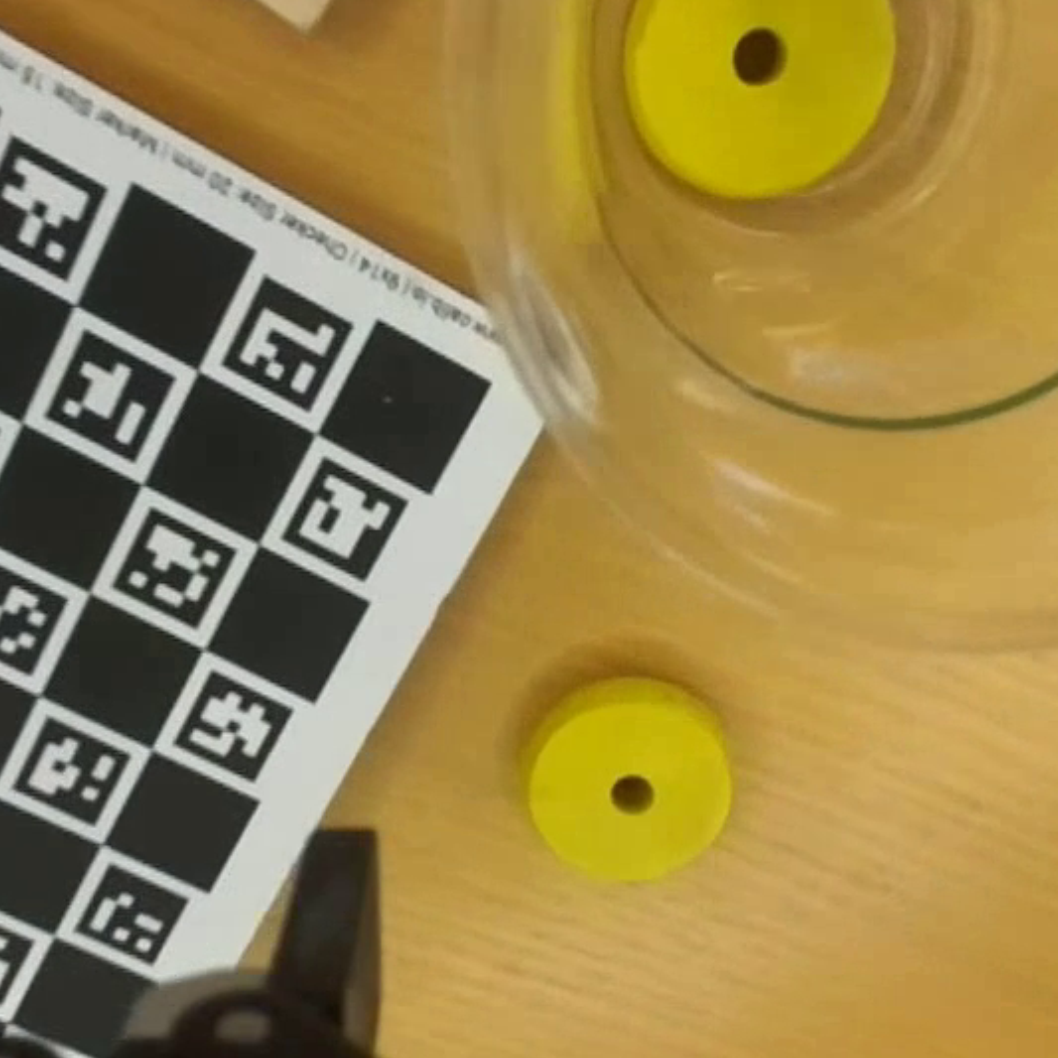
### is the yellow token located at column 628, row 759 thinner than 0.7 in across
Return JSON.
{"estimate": false}

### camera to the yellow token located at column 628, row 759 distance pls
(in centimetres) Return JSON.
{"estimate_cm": 24.7}

